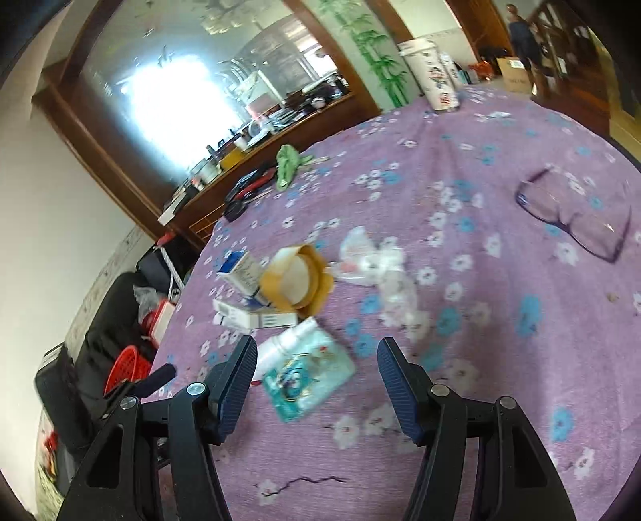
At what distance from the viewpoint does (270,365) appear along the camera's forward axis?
0.719ft

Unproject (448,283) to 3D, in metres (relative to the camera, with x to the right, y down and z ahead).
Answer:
(0.112, 0.006, 0.188)

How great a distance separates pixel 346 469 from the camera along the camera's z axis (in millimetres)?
138

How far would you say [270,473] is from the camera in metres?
0.162

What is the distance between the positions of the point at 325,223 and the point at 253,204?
34.9 cm

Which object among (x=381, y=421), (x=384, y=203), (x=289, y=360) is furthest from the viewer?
(x=384, y=203)

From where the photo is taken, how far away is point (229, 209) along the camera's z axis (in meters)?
0.651

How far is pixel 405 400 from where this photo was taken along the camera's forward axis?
0.251 feet

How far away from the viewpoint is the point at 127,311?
3.612 ft

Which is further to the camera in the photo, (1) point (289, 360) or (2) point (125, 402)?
(1) point (289, 360)

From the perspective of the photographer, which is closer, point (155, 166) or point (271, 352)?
point (271, 352)

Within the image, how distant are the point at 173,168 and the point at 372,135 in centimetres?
125.2

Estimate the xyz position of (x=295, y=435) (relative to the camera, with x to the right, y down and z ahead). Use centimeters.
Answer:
(-1.8, 13.6, 17.9)

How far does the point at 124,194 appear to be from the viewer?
3.895 feet

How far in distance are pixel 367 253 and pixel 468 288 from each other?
0.302 ft

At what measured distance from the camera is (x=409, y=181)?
1.029 ft

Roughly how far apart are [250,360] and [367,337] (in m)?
0.128

